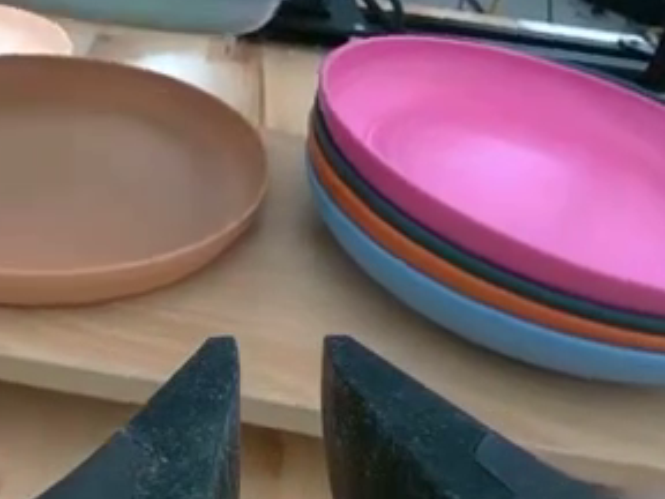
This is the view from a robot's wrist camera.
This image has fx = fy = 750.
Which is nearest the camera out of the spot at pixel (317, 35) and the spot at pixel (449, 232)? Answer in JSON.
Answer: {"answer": "spot at pixel (449, 232)"}
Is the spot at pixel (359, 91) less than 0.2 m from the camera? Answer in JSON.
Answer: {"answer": false}
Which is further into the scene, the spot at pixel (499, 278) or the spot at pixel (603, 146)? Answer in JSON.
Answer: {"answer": "spot at pixel (603, 146)"}
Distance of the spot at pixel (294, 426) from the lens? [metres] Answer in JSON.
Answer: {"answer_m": 0.231}
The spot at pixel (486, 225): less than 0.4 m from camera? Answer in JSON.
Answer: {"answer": true}
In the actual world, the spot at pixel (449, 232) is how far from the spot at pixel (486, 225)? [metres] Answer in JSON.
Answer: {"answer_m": 0.012}
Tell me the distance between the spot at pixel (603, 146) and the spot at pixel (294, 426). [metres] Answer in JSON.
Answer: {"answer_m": 0.210}
